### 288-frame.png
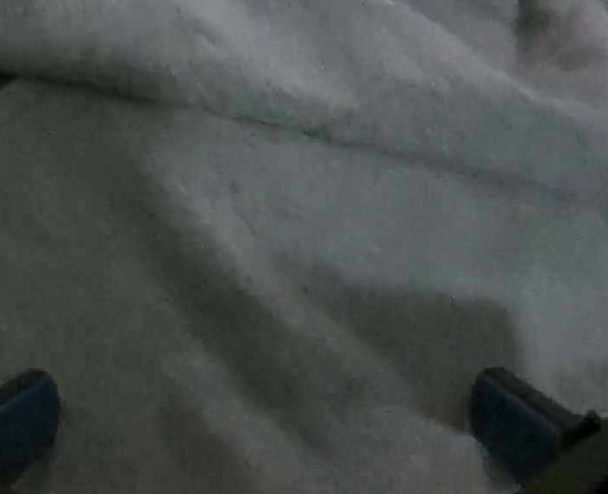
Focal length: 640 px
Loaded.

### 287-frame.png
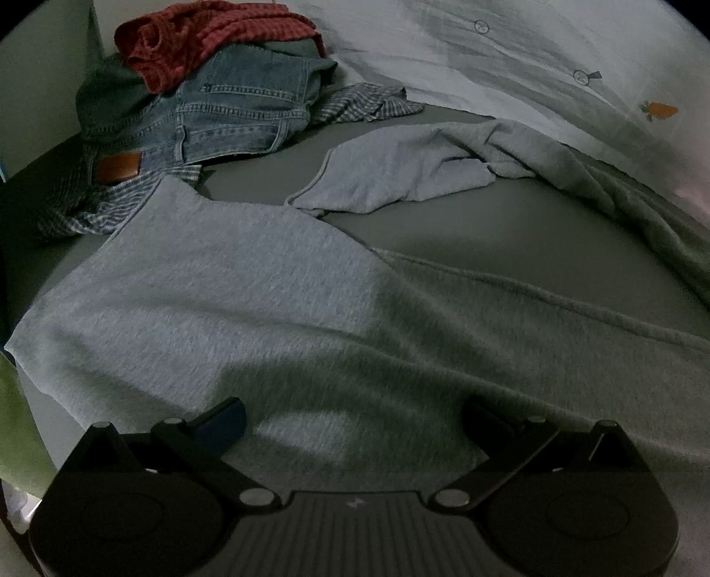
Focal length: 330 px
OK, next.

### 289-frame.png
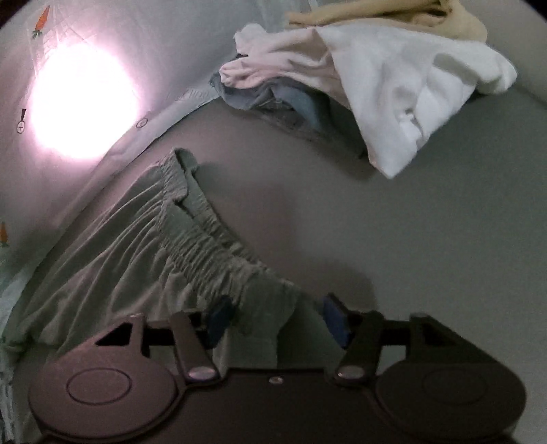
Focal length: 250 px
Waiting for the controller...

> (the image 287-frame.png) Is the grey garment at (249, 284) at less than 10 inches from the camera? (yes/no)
Yes.
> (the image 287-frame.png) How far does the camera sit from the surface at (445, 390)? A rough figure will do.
6 inches.
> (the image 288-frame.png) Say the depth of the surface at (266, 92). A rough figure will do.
8 inches.
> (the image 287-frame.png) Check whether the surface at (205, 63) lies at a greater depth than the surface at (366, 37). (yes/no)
No.
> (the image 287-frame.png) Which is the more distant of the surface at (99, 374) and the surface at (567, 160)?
The surface at (567, 160).
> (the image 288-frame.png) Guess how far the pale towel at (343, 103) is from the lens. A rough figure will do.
8 inches.
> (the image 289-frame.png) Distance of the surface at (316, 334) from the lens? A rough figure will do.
6 inches.
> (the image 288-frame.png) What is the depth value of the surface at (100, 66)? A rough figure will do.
9 inches.
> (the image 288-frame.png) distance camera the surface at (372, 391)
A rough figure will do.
6 inches.
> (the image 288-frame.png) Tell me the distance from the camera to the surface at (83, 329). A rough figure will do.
7 inches.
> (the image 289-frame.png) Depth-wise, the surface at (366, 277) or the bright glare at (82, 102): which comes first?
The surface at (366, 277).
